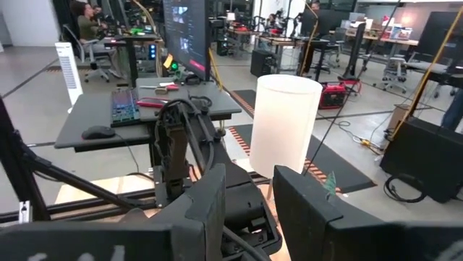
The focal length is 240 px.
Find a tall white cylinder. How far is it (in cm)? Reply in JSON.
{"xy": [288, 93], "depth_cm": 52.5}
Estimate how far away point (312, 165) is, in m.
2.487
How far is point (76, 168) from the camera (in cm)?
225.0
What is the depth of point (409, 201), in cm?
200.8
